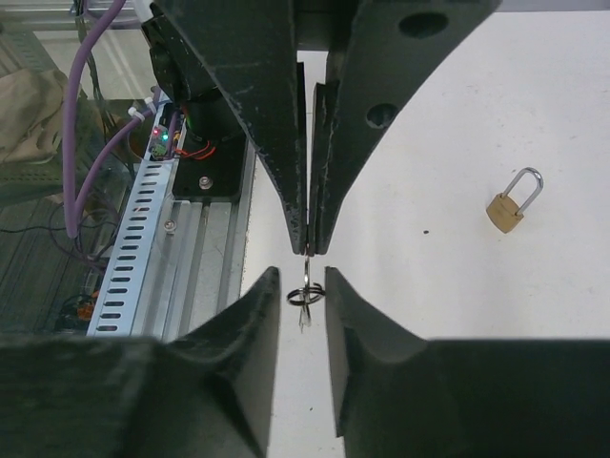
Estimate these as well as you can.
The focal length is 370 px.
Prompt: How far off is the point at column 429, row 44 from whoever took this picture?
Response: Close to 0.065 meters.

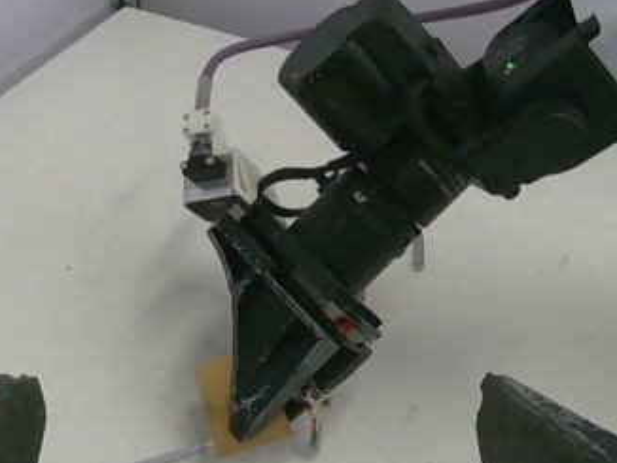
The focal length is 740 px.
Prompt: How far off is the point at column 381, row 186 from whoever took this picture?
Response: Close to 0.390 meters.

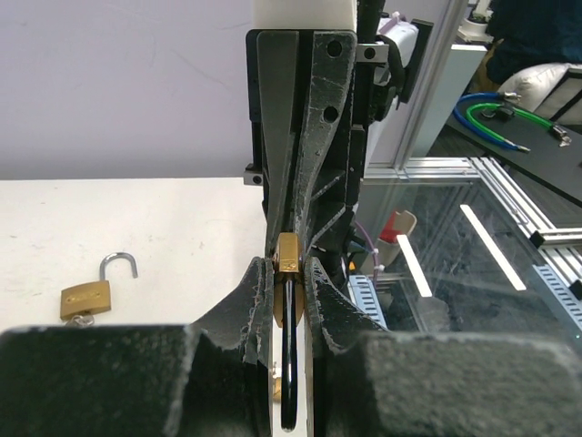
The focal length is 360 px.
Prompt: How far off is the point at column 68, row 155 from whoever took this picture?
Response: Close to 0.763 meters.

